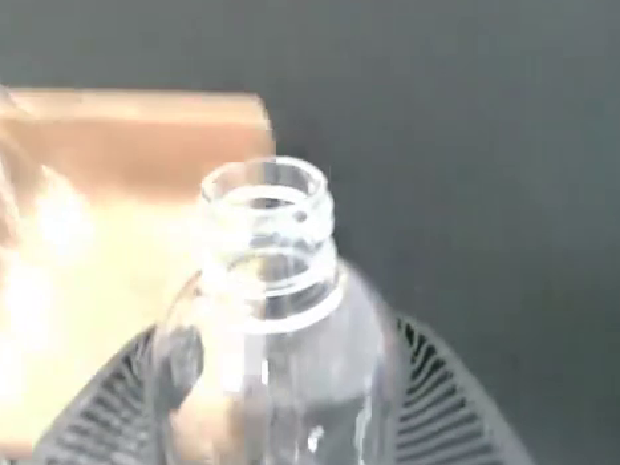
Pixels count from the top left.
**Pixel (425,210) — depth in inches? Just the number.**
11

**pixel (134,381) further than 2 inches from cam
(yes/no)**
Yes

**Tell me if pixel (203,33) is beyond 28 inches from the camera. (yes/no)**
No

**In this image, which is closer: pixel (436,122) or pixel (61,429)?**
pixel (61,429)

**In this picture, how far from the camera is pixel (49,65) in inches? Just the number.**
14

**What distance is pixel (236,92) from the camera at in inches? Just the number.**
13

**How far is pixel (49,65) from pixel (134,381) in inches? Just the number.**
12

